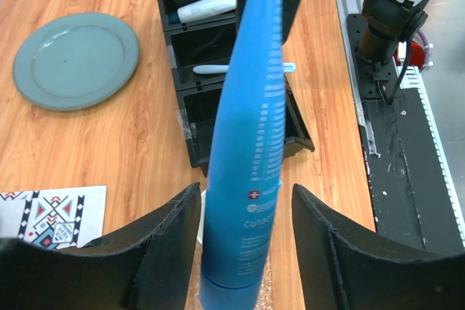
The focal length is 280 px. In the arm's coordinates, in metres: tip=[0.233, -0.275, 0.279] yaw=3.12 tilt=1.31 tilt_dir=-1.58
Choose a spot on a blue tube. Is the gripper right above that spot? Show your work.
Blue tube: pixel (244, 172)
Going straight down, the gripper lands at: (245, 190)
Error right in the image ≈ 0.003 m
Error up in the image ≈ -0.013 m, ignoring height (the point only appears above the landing spot because of the viewpoint)
Image right, in the arm's axes = (cos(yaw), sin(yaw)) = (cos(3.12), sin(3.12)) = (-1.000, 0.022)
Image up, in the arm's axes = (-sin(yaw), cos(yaw)) = (-0.022, -1.000)
Move = error right × image right + error up × image up = 0.003 × (-1.000, 0.022) + (-0.013) × (-0.022, -1.000) = (-0.003, 0.013) m
Target = tip + move = (0.233, -0.275) + (-0.003, 0.013) = (0.230, -0.262) m
Length of the move = √((-0.003)² + 0.013²) = 0.013 m
Lined up (within 0.02 m)? 0.013 < 0.02, so yes
